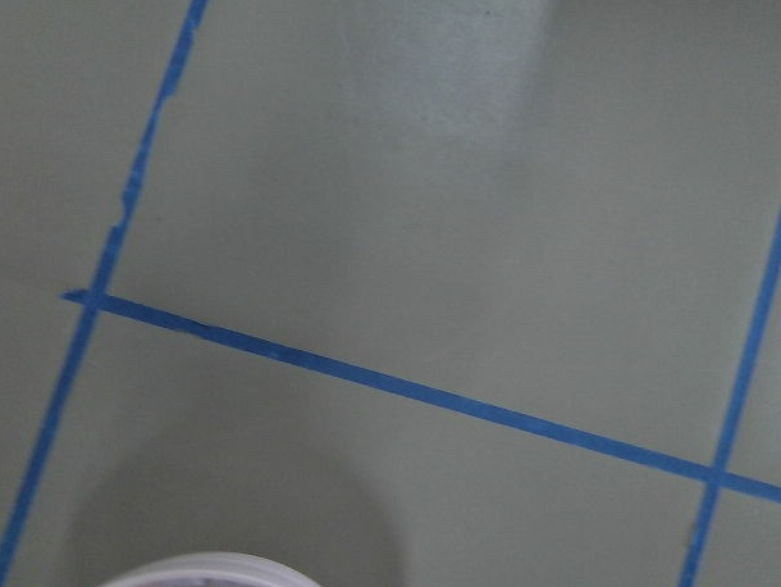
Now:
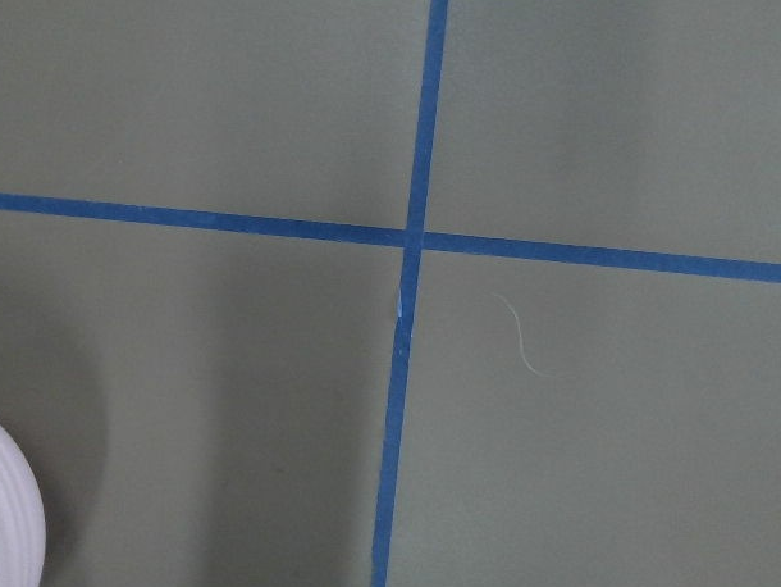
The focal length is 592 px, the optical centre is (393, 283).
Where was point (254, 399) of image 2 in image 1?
out of view
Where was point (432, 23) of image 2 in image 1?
[761, 293]
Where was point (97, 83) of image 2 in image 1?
[458, 280]
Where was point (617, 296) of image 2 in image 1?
out of view
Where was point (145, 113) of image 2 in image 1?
[498, 317]
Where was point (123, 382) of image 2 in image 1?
[434, 567]
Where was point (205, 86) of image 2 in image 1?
[558, 304]
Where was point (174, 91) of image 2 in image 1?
[529, 303]
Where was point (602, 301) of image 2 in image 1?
out of view
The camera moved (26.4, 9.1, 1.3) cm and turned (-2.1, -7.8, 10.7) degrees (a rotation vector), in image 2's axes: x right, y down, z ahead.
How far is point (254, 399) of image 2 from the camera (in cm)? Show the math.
In image 1: out of view, so can't triangulate
Depth by eye ≈ 34.3 cm
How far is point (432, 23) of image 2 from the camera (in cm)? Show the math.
In image 1: (761, 293)
Lens distortion: small
Without the rotation = (761, 293) rotated by (2.1, 7.8, -10.7) degrees = (877, 188)
Parallax in x = 877 - 432 = 445 px
Pixels from centre = 877 - 393 = 484 px
Depth = (focal length · move right - pixels from centre · move ahead) / parallax = (592 · 26.4 - 484 · 1.3) / 445 = (15628.8 - 629.2) / 445 = 14999.6 / 445 = 33.7 cm
